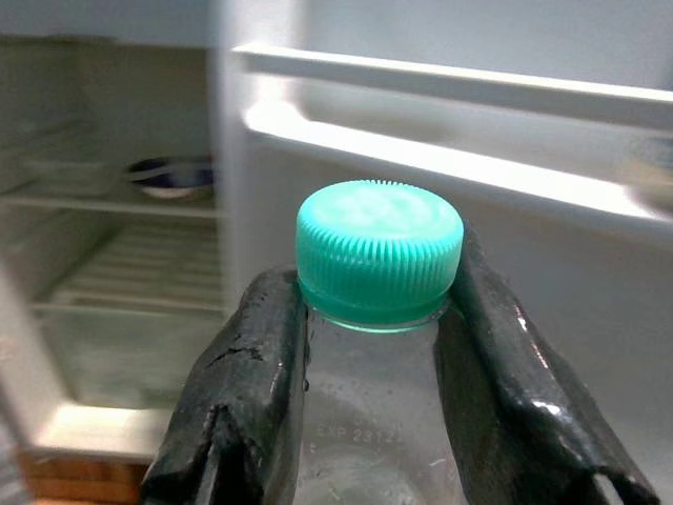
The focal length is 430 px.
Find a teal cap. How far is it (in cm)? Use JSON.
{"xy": [380, 242], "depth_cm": 6.8}
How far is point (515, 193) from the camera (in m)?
0.187
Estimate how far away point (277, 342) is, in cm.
6.5
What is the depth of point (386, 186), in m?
0.087
